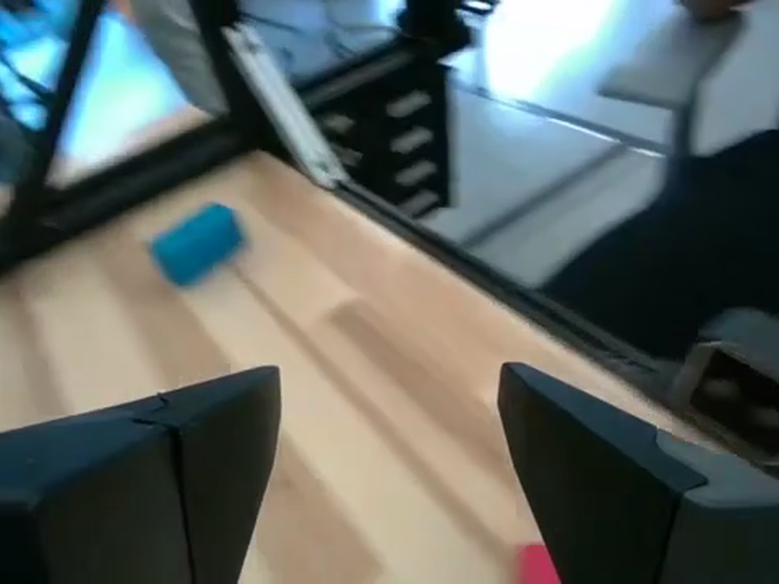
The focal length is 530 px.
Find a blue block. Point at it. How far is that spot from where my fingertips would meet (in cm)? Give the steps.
Where the fingertips would meet: pixel (388, 389), depth ≈ 11.0 cm
Blue block: pixel (202, 242), depth ≈ 36.8 cm
Ahead = object depth − fingertip depth = 36.8 − 11.0 = 25.8 cm
Right of the fingertips ≈ -10.6 cm
Down from the fingertips ≈ -5.8 cm
Total distance = √(ahead² + right² + down²) = √(25.8² + (-10.6)² + (-5.8)²) = 28.5 cm
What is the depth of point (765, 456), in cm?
20.2
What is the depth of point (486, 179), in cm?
178.1
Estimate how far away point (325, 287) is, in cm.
34.1
